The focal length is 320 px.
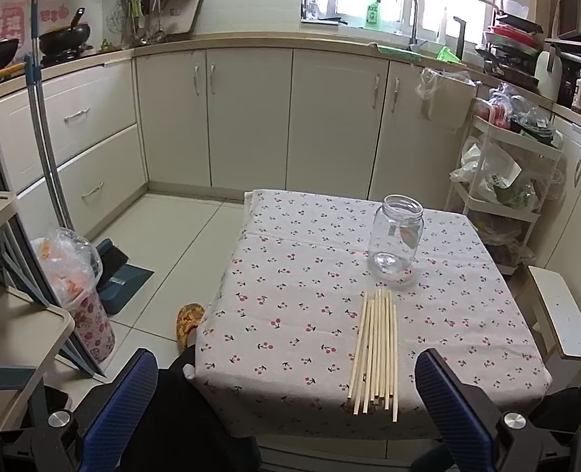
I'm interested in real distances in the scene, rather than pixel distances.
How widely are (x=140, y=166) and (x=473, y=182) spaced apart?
1.500 m

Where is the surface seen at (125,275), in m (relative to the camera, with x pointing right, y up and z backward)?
(-0.582, -0.130, -1.021)

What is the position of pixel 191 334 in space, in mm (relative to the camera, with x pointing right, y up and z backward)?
(-275, -271, -833)

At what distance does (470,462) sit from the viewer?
60 millimetres

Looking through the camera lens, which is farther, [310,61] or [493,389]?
[310,61]

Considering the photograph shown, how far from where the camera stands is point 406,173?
1291 millimetres

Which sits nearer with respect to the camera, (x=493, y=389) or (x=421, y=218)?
(x=493, y=389)

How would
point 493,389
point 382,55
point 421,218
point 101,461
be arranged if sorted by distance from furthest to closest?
point 382,55
point 421,218
point 493,389
point 101,461

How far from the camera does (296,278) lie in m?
0.503

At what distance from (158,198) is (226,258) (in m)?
0.630

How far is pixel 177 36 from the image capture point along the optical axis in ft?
4.872

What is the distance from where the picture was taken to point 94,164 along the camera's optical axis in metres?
1.145

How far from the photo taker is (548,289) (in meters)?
0.761

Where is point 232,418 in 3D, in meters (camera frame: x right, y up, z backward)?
(-0.073, -0.228, -0.354)

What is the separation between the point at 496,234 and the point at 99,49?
91.37 inches

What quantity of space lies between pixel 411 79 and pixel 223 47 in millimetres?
758

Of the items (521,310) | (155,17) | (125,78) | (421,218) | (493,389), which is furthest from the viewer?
(155,17)

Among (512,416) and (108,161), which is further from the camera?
(108,161)

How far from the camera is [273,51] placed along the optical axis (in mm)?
1128

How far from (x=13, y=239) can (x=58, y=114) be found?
0.776 metres

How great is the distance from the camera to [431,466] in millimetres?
525

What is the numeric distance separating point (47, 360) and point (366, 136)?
1.269 metres

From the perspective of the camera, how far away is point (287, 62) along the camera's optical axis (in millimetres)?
1144
